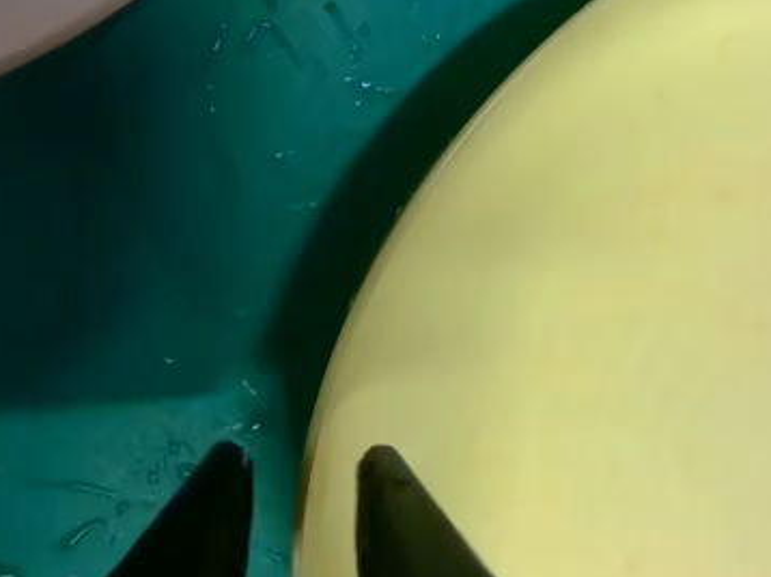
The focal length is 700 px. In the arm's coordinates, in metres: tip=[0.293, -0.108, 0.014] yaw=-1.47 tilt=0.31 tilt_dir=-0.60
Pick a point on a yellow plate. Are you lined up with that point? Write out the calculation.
Yellow plate: at (690, 272)
Where the gripper would land: (275, 413)
Offset right in the picture ~ 0.072 m
Offset up in the picture ~ 0.021 m
Picture right, in the arm's axes = (cos(yaw), sin(yaw)) = (cos(-1.47), sin(-1.47)) = (0.101, -0.995)
Picture up, in the arm's axes = (-sin(yaw), cos(yaw)) = (0.995, 0.101)
Move = offset right * picture right + offset up * picture up = 0.072 * (0.101, -0.995) + 0.021 * (0.995, 0.101) = (0.028, -0.070) m
New position = tip + move = (0.293, -0.108) + (0.028, -0.070) = (0.321, -0.178) m
Length of the move = sqrt(0.028**2 + (-0.070)**2) = 0.075 m
Lined up (within 0.02 m)? 0.075 >= 0.02, so no
